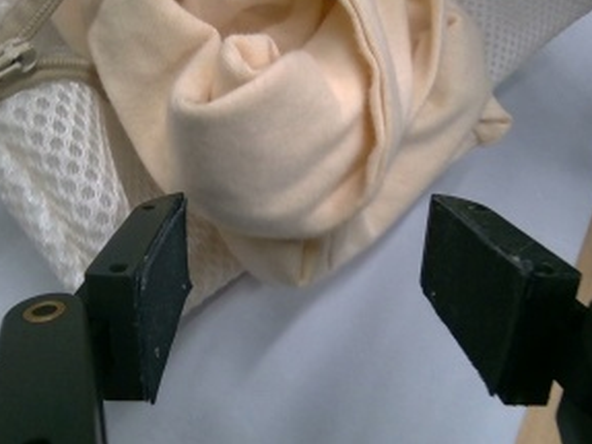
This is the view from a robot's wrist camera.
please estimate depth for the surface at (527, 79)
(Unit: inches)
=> 10.4 in.
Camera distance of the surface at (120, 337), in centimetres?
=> 6.6 cm.
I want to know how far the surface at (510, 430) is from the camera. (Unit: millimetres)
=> 169 mm.
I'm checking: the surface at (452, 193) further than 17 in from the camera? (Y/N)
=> N.
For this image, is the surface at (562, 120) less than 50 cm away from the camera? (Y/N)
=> Y.
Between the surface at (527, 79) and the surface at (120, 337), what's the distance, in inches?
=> 10.7 in.
